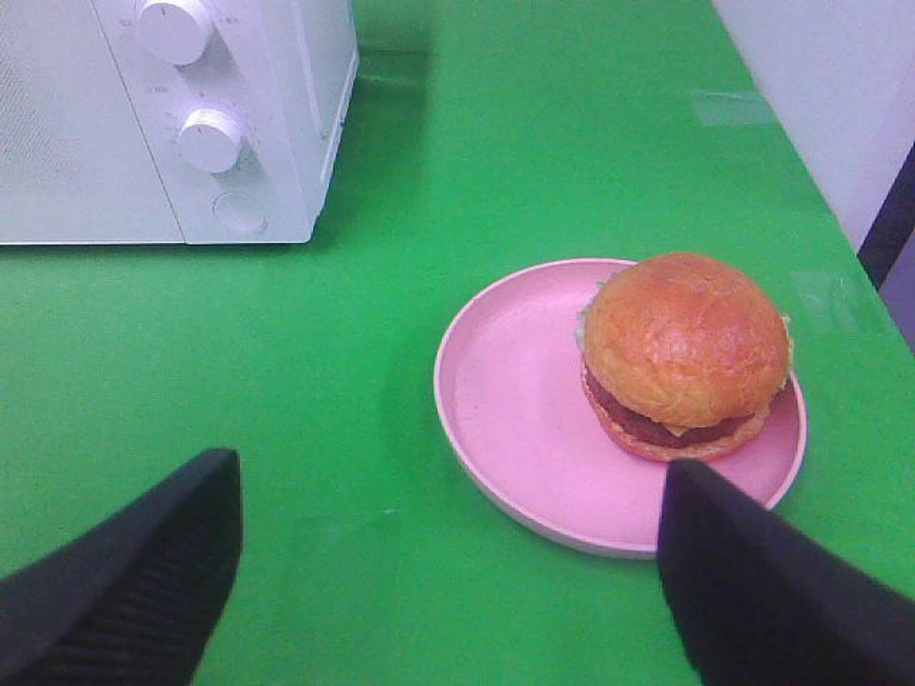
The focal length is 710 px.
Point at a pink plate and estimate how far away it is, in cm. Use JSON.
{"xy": [515, 415], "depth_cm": 42.3}
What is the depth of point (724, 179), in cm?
58.2
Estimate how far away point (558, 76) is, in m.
0.700
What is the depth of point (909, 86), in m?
0.488
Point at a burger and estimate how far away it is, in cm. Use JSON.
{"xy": [685, 350], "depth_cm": 33.4}
